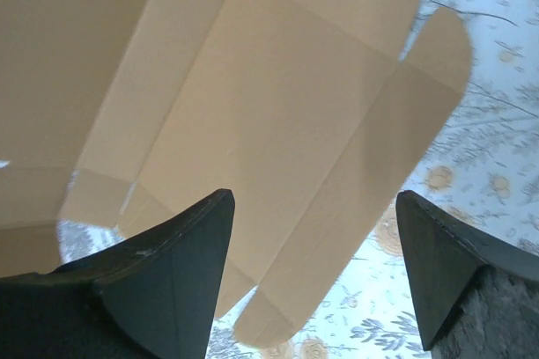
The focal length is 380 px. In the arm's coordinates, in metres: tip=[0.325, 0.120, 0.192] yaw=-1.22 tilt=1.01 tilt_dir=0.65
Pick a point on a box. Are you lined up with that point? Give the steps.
Box: pixel (163, 75)
Going straight down, the gripper lands at: (414, 188)
Offset right in the picture ≈ -0.237 m
Offset up in the picture ≈ 0.113 m
Picture right, in the arm's axes = (cos(yaw), sin(yaw)) = (cos(-1.22), sin(-1.22)) = (0.344, -0.939)
Picture up, in the arm's axes = (-sin(yaw), cos(yaw)) = (0.939, 0.344)
Move = offset right * picture right + offset up * picture up = -0.237 * (0.344, -0.939) + 0.113 * (0.939, 0.344) = (0.025, 0.261) m
Goal = tip + move = (0.325, 0.120) + (0.025, 0.261) = (0.350, 0.381) m
Length of the move = sqrt(0.025^2 + 0.261^2) = 0.262 m
Lined up (within 0.02 m)? 0.262 >= 0.02, so no
